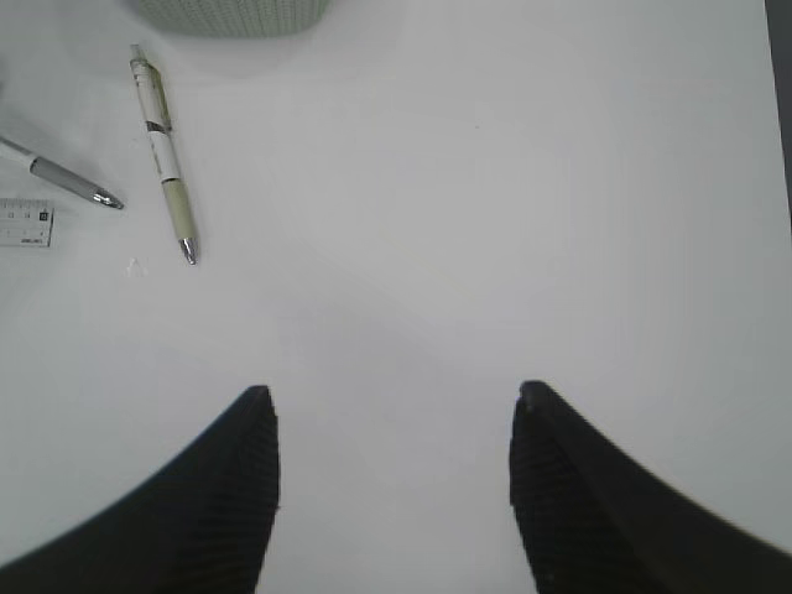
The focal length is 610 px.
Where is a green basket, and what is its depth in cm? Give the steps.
Location: (213, 21)
Endpoints: (145, 18), (319, 18)
Apparent size = 319 - 145 = 174 px
Real size ≈ 10.9 cm
Distance = focal length · real size / apparent size = 610 · 10.9 / 174 = 38.2 cm
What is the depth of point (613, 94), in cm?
43.4
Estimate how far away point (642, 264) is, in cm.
42.0
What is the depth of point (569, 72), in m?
0.433
